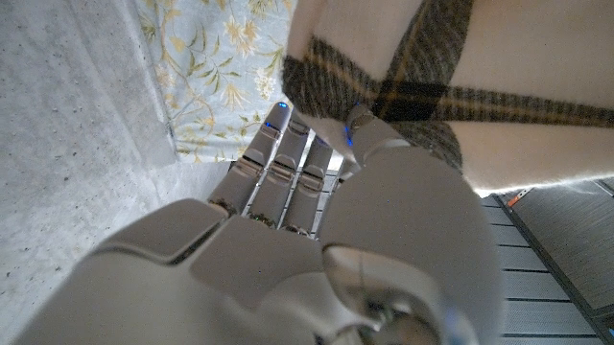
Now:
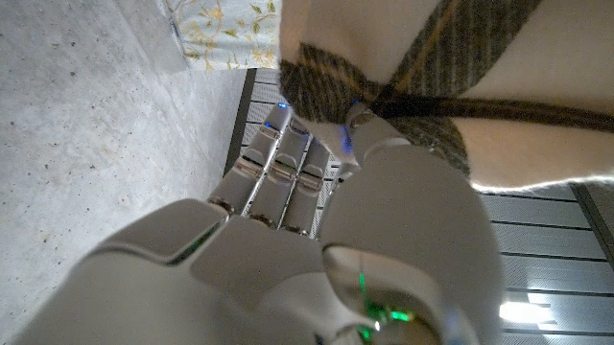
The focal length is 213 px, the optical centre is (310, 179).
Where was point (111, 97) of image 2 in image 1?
[97, 195]
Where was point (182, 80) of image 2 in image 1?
[170, 172]
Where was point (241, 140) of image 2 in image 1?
hidden
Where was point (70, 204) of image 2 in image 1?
out of view
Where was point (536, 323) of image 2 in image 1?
out of view
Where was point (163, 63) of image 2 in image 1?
[154, 160]
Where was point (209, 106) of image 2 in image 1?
[193, 193]
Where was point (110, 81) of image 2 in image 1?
[100, 181]
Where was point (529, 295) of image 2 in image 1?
out of view
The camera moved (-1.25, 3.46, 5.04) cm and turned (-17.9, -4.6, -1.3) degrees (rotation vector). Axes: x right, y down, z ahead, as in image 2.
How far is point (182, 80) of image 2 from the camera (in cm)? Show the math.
Match in image 1: (170, 172)
Lens distortion: small, but non-square pixels can throw off triangulation
Estimated depth ≈ 78.5 cm
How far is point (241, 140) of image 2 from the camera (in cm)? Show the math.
Match in image 1: hidden, so can't triangulate
Estimated depth ≈ 155.6 cm
